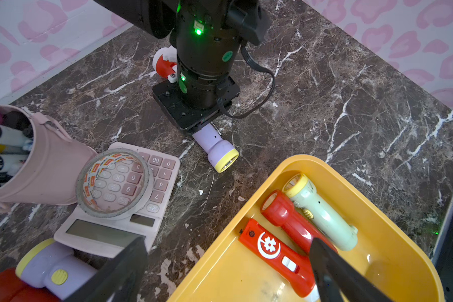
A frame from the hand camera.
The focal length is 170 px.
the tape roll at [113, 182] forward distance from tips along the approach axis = 0.144 m.
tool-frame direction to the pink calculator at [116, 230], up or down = Down.
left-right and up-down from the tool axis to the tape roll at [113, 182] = Left: 0.171 m, down: 0.069 m.
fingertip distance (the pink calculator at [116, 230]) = 0.205 m.
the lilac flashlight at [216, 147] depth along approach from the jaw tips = 0.177 m.
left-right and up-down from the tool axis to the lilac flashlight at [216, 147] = Left: 0.019 m, down: 0.031 m.
